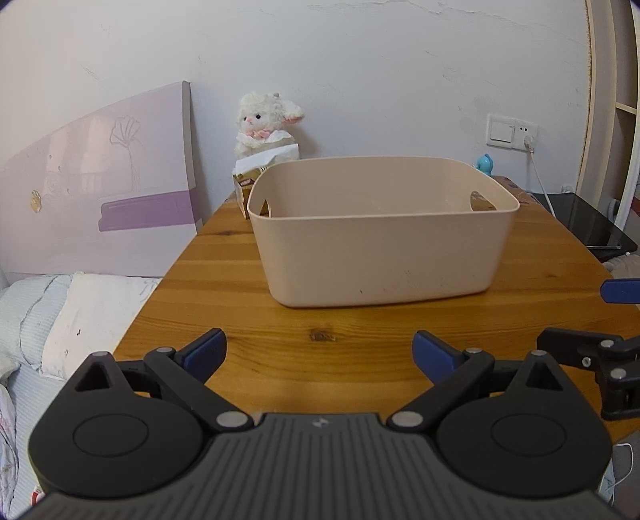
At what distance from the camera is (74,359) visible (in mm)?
631

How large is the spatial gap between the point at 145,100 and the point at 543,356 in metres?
0.913

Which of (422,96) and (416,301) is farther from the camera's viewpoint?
(422,96)

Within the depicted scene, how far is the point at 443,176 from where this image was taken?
42.7 centimetres

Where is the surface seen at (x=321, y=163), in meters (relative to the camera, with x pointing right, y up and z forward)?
(0.001, 0.145, 0.423)

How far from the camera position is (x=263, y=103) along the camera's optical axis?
1.938 feet

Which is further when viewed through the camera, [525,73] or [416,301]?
[525,73]

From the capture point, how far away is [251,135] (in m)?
0.616

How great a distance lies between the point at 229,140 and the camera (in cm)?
73.1

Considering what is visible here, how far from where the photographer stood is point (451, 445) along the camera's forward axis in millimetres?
49

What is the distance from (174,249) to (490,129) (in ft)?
3.111

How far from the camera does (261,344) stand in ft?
0.975

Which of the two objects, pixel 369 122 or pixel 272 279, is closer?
pixel 272 279

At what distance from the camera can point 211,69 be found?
2.039ft

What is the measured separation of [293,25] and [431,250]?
0.654 metres

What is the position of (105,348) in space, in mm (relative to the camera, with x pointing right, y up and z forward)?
(-604, -244, 655)

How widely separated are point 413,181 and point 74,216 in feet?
3.463

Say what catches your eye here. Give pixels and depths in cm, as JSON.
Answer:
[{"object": "white plush lamb", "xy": [266, 122], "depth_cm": 60.4}, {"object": "beige plastic handled bin", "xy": [380, 236], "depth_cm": 26.3}, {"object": "glossy knotted wooden table", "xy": [248, 304], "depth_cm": 35.0}]
